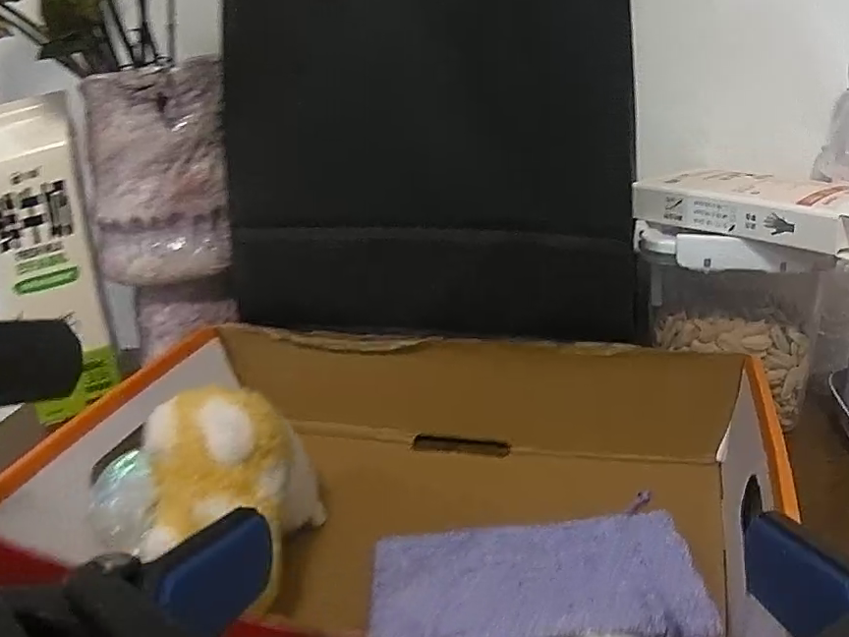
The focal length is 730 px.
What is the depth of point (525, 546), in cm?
32.2
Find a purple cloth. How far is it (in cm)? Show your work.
Location: (495, 586)
Opposite edges: (373, 587), (703, 581)
Size in the image = sqrt((703 - 373)^2 + (587 - 581)^2) = 330 px
True size: about 14.0 cm
Distance from the camera = focal length * true size / size in the image = 730 * 14.0 / 330 = 31.0 cm
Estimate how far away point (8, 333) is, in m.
0.14
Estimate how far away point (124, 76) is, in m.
0.39
